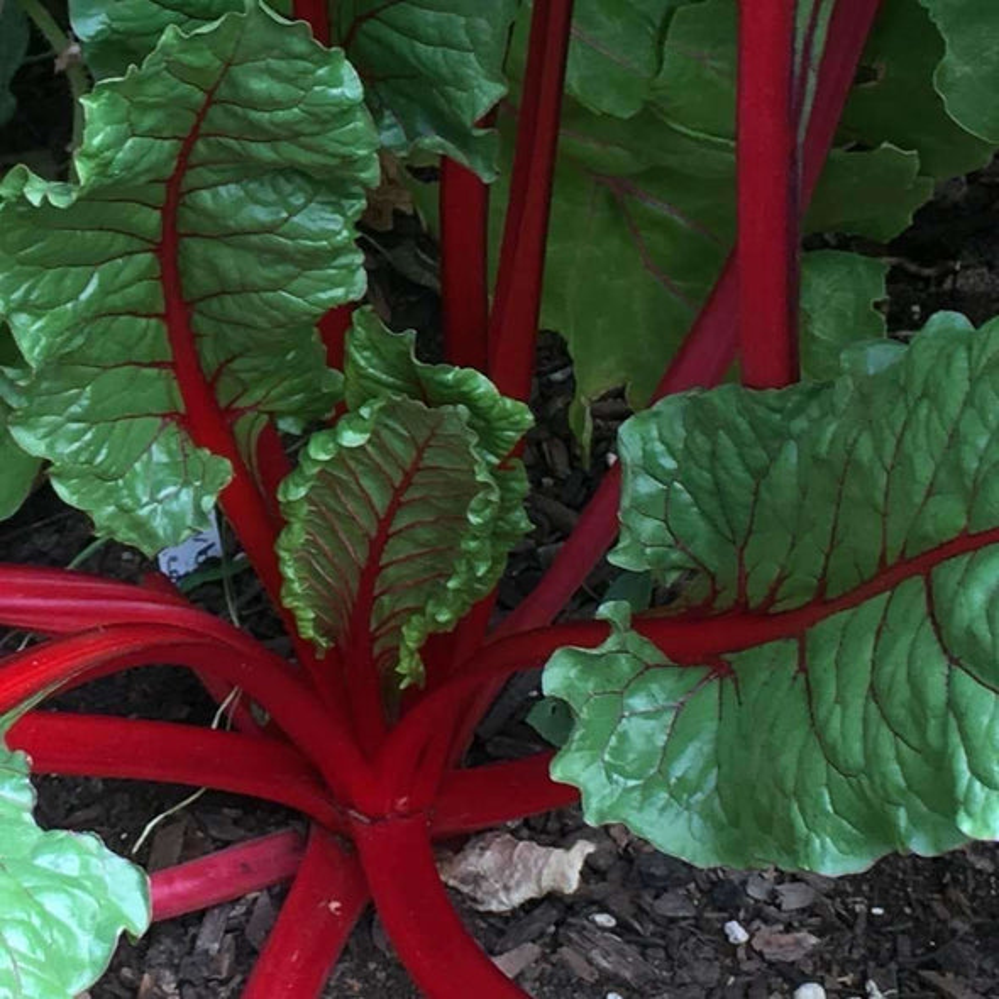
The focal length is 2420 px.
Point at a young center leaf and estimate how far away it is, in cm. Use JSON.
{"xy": [402, 503], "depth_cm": 71.5}
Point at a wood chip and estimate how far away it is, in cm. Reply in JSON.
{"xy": [783, 943], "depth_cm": 79.8}
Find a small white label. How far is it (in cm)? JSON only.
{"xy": [192, 552], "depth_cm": 91.6}
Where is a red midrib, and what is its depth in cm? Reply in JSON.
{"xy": [197, 385], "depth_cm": 73.1}
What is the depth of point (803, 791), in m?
0.638
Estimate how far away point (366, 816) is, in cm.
78.4
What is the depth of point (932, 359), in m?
0.624
